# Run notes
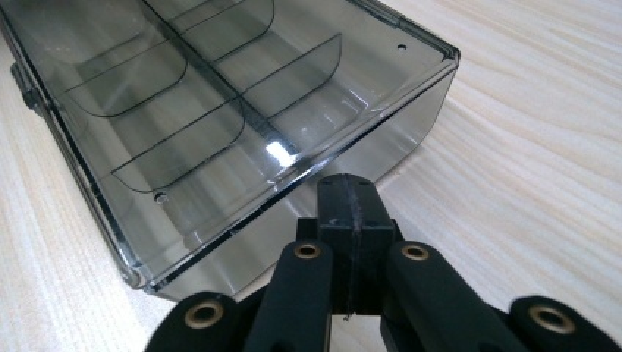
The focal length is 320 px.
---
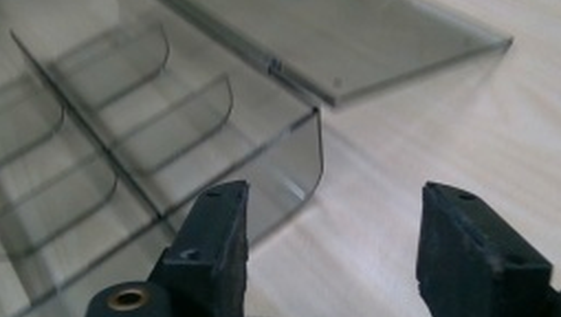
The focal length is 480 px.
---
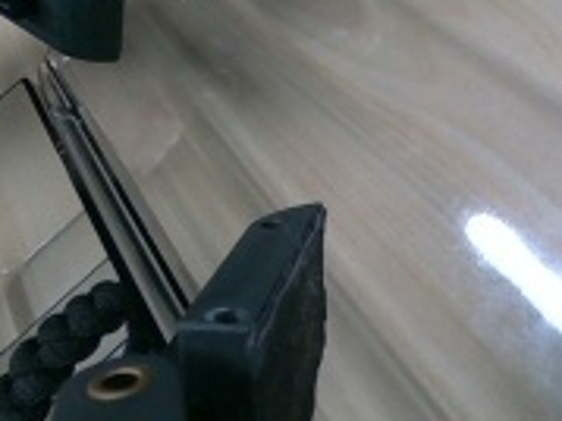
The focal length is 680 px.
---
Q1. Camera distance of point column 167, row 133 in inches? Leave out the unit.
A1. 9.5

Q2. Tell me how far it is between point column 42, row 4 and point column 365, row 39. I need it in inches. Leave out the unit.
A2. 3.6

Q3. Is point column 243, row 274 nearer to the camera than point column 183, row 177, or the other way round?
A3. point column 243, row 274

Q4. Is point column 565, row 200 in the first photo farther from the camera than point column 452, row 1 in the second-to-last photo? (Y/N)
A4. N

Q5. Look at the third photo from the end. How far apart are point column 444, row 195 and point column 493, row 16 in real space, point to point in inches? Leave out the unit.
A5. 5.2

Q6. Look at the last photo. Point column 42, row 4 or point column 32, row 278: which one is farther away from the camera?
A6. point column 32, row 278

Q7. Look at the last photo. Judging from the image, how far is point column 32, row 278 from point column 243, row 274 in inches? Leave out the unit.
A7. 6.8

